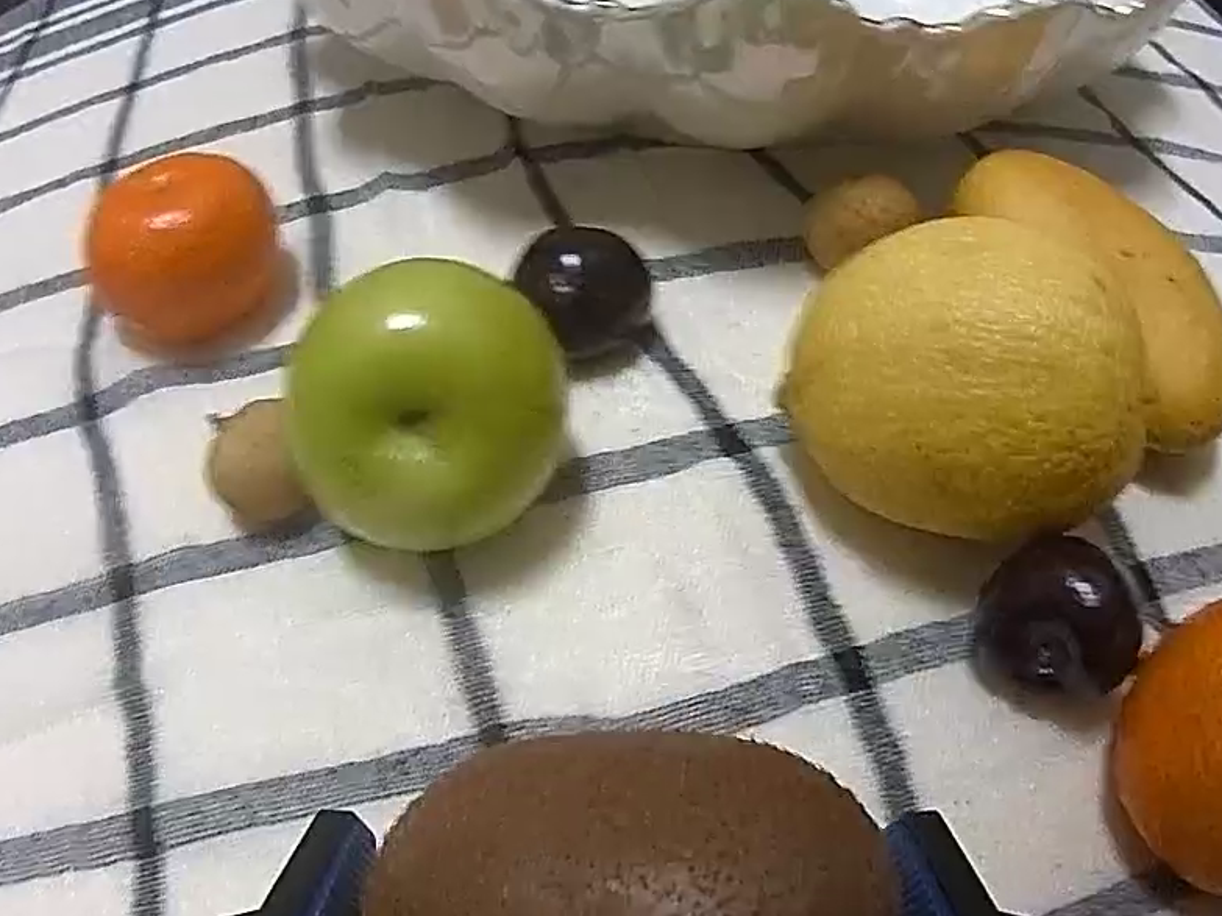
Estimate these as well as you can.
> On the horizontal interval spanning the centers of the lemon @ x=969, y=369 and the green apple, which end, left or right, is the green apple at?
Left
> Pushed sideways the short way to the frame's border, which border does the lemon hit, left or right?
Right
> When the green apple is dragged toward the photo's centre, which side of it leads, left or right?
Right
